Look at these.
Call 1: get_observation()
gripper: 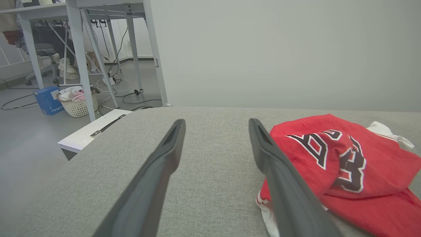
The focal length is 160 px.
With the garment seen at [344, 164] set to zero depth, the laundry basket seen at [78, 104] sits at 99cm.
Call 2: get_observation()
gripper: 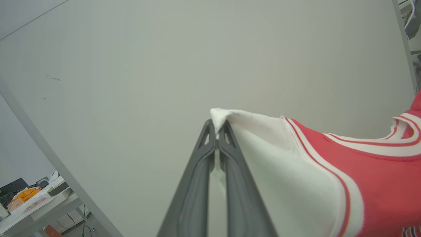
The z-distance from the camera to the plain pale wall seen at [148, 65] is 35cm.
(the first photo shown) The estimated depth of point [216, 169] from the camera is 27cm.
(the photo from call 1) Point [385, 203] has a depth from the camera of 18cm.
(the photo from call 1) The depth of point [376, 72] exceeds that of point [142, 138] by 20cm.
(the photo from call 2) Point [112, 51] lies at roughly 34cm from the camera.
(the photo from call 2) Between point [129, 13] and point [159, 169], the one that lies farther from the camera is point [159, 169].
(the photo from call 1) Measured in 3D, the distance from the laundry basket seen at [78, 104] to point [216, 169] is 135cm.
